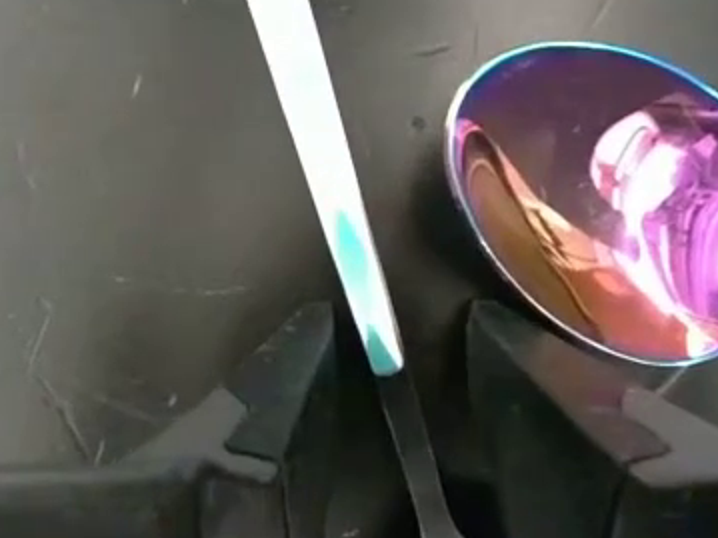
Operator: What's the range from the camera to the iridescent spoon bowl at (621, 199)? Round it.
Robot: The depth is 9 cm.
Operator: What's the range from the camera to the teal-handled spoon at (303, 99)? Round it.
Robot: The depth is 10 cm.
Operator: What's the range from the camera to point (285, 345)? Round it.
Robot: The depth is 9 cm.
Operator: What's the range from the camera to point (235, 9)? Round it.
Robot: The depth is 10 cm.
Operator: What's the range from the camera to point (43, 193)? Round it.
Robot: The depth is 10 cm.
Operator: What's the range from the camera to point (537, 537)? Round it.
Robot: The depth is 8 cm.
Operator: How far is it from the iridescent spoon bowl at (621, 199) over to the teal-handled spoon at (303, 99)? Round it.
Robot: Looks like 5 cm.
